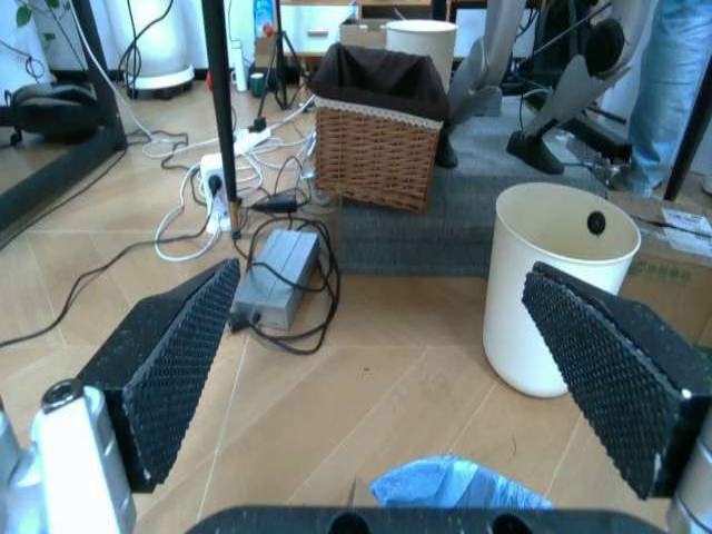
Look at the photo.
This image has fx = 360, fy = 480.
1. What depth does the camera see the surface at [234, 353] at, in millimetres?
Looks like 755 millimetres.
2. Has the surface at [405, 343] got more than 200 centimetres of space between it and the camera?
nope
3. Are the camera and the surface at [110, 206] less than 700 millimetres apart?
nope
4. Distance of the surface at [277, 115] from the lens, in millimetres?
About 1823 millimetres.
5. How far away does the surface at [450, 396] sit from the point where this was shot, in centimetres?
It's about 67.4 centimetres away.
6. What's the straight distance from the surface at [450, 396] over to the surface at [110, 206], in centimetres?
Roughly 116.3 centimetres.
